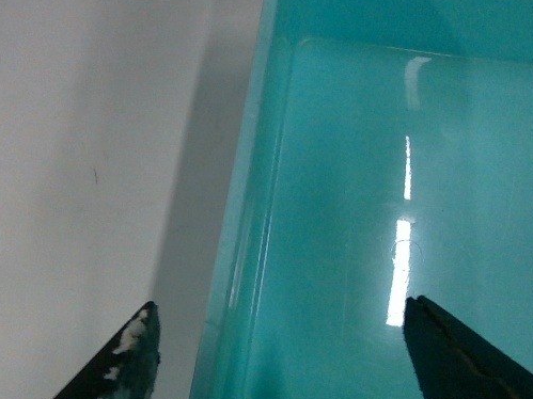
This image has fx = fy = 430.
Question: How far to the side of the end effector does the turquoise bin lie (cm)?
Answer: Right 6.9 centimeters

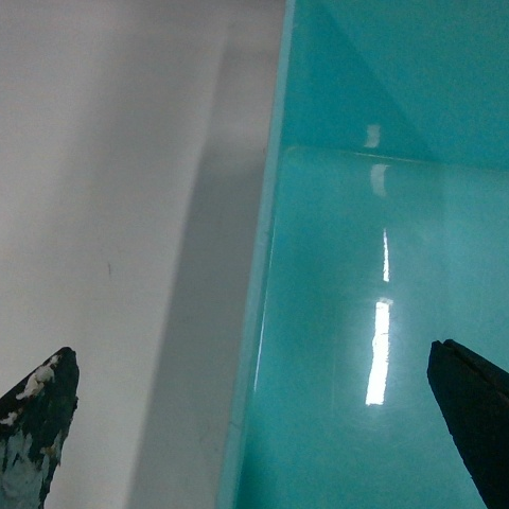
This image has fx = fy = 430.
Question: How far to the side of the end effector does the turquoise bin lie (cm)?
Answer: Right 9.1 centimeters

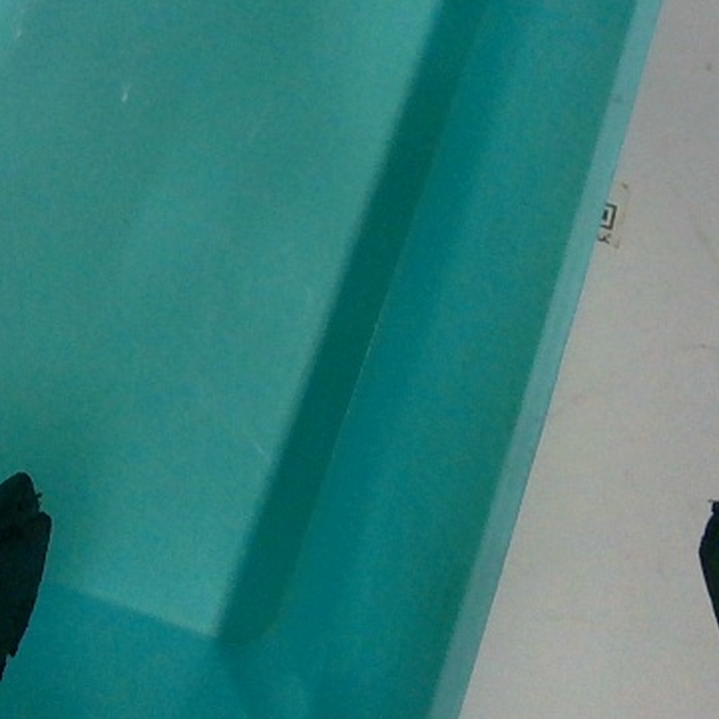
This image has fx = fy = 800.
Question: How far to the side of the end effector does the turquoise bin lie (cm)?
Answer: Left 5.2 centimeters

